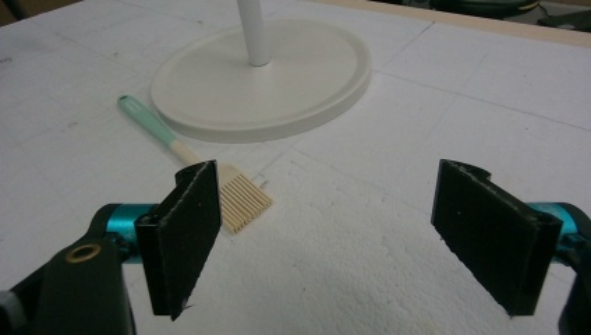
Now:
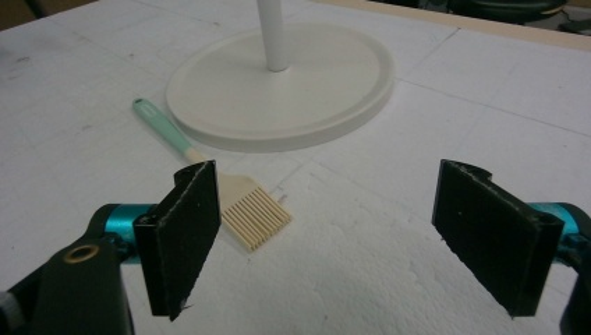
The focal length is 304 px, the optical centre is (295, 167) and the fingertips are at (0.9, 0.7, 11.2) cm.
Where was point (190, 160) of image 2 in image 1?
[176, 152]
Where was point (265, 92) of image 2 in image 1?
[247, 86]
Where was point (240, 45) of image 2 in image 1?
[223, 42]
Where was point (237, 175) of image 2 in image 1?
[221, 164]
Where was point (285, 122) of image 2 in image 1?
[266, 113]
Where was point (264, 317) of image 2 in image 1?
[246, 292]
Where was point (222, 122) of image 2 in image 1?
[205, 115]
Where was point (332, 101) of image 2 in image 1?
[311, 92]
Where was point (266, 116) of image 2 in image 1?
[248, 108]
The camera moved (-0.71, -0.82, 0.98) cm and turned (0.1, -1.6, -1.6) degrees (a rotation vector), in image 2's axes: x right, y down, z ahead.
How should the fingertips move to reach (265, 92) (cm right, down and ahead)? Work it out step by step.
Match in image 1: (247, 86)
Lens distortion: small
Without the rotation = (247, 86) rotated by (-0.1, 1.6, 1.6) degrees = (258, 86)
Disparity in x = 258 - 265 = -7 px, too small to triangulate
Depth by eye ≈ 25.8 cm
Right of the camera = (x - centre x) × depth / focal length = (265 - 295) × 25.8 / 304 = -2.5 cm
Down from the camera = (y - centre y) × depth / focal length = (92 - 167) × 25.8 / 304 = -6.4 cm
Offset = (right, down, depth) - fingertips = (-2.5, -6.4, 25.8) - (0.9, 0.7, 11.2) = (-3.4, -7.1, 14.6) cm
Between the fingers? no
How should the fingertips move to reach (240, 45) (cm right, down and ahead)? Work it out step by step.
Match in image 1: (223, 42)
Lens distortion: small
Without the rotation = (223, 42) rotated by (-0.1, 1.6, 1.6) degrees = (235, 42)
Disparity in x = 235 - 240 = -5 px, too small to triangulate
Depth by eye ≈ 33.0 cm
Right of the camera = (x - centre x) × depth / focal length = (240 - 295) × 33.0 / 304 = -6.0 cm
Down from the camera = (y - centre y) × depth / focal length = (45 - 167) × 33.0 / 304 = -13.2 cm
Offset = (right, down, depth) - fingertips = (-6.0, -13.2, 33.0) - (0.9, 0.7, 11.2) = (-6.9, -13.9, 21.8) cm
Between the fingers? no
